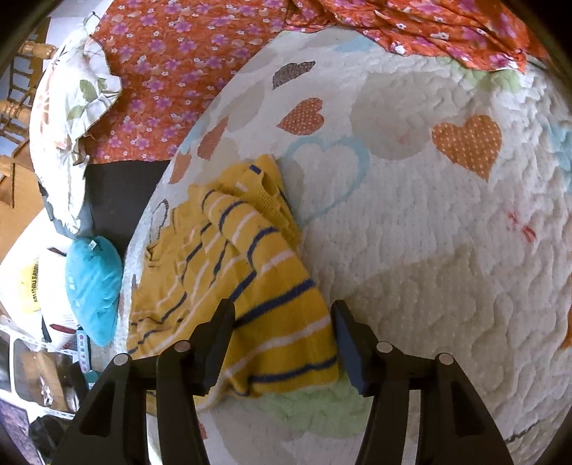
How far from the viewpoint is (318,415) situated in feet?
0.378

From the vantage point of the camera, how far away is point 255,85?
0.290 metres

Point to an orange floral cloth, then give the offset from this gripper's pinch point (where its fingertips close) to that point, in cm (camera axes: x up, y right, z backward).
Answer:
(186, 72), offset (39.0, -19.6, -18.1)

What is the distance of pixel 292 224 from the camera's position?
16.7 cm

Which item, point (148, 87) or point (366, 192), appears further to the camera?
point (148, 87)

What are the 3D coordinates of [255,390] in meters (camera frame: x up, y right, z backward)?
(-0.092, -0.017, -0.117)

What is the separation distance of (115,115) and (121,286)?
19.55 inches

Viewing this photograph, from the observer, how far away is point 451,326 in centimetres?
8.6

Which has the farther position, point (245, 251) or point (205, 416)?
point (205, 416)

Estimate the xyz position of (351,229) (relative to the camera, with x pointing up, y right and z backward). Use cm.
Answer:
(1.1, 4.8, -14.7)

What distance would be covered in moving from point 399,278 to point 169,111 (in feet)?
1.678

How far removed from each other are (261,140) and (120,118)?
14.70 inches

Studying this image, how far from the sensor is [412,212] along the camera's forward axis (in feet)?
0.394

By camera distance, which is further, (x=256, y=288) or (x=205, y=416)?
(x=205, y=416)

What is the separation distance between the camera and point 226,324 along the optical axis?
0.103 meters

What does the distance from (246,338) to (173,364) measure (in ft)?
0.193

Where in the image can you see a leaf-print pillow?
(68, 118)

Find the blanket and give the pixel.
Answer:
(429,250)

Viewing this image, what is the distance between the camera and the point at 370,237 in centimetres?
13.6

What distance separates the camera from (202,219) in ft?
0.656
